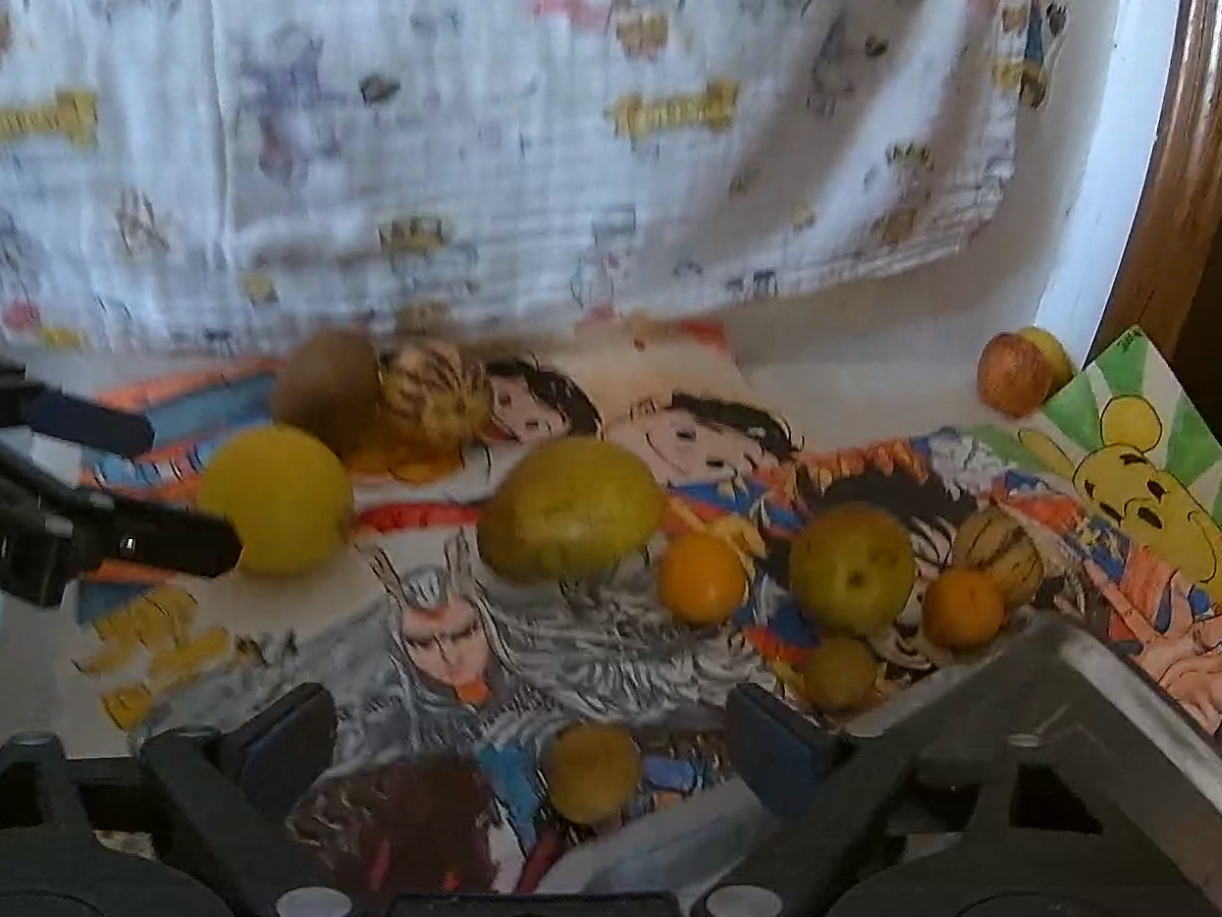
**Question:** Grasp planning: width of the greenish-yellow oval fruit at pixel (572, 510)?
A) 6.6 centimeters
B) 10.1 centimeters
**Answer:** A

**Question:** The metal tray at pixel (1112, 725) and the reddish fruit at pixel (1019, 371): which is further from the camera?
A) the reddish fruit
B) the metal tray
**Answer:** A

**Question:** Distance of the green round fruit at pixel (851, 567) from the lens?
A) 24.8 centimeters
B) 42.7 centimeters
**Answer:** A

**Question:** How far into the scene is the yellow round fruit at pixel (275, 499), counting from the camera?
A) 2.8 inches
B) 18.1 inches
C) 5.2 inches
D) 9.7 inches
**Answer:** D

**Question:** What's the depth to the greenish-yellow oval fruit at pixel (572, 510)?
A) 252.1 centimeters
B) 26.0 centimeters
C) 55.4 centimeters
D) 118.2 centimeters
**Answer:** B

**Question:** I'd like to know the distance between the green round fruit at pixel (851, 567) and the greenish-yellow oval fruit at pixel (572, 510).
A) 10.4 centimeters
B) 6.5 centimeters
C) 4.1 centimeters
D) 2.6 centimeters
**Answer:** A

